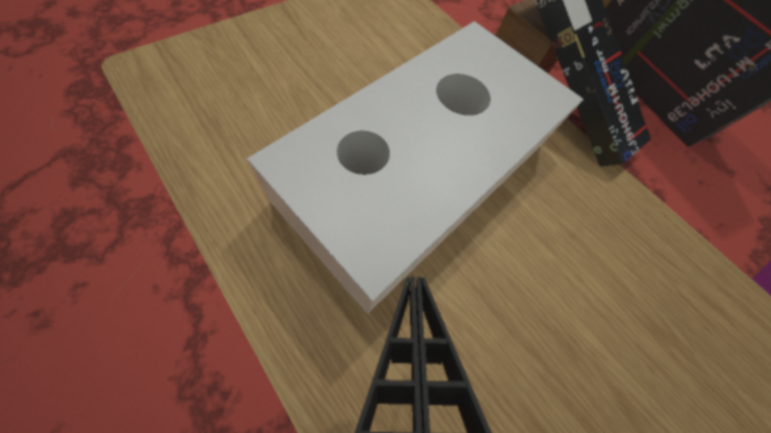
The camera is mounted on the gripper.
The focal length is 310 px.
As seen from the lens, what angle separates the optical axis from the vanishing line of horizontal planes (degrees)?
67
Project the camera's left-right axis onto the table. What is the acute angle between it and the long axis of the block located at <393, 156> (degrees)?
43
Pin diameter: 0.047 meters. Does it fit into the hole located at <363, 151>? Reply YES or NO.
NO
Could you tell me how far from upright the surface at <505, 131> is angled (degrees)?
90
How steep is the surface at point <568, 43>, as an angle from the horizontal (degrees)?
89
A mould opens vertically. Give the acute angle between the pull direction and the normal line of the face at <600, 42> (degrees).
29
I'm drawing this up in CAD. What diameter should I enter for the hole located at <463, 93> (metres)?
0.040
